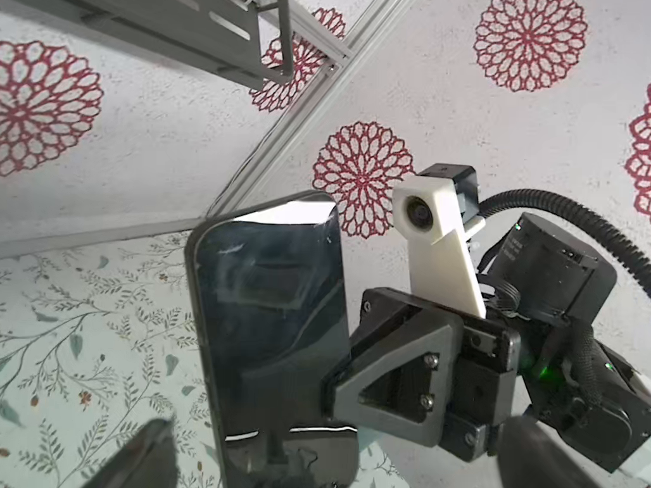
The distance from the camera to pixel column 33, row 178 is 524 mm.
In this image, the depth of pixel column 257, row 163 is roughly 844 mm.
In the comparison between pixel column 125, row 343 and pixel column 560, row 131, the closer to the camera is pixel column 125, row 343.
